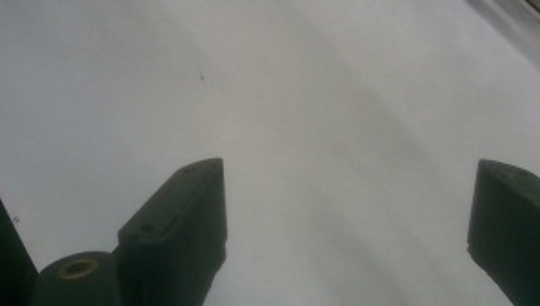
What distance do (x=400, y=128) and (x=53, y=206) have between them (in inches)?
6.45

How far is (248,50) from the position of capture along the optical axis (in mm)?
204

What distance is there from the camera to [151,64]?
0.681ft

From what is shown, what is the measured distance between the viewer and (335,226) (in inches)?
6.78

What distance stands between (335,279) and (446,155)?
0.076 metres

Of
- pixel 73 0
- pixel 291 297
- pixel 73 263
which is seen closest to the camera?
pixel 73 263

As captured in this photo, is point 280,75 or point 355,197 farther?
point 280,75

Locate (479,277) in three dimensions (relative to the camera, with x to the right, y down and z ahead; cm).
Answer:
(8.9, 5.3, 15.8)

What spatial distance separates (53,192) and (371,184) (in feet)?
0.479

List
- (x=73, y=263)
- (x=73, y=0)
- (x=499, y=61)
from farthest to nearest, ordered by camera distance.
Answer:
(x=73, y=0)
(x=499, y=61)
(x=73, y=263)

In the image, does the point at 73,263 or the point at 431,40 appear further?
the point at 431,40

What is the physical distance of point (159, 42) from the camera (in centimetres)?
21.1

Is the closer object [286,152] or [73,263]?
[73,263]

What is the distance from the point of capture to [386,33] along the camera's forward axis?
198 mm

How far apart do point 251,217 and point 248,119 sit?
4.7cm

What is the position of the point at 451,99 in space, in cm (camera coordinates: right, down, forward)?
(8.8, -2.6, 18.4)

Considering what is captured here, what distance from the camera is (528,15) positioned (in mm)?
192

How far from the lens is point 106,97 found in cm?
20.4

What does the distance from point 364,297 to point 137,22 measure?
17.8cm

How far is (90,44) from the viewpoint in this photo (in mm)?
215

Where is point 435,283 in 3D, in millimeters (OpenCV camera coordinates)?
(70, 55, 160)

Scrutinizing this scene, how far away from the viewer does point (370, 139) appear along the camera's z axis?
18.2cm

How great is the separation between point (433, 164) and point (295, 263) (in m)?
0.077
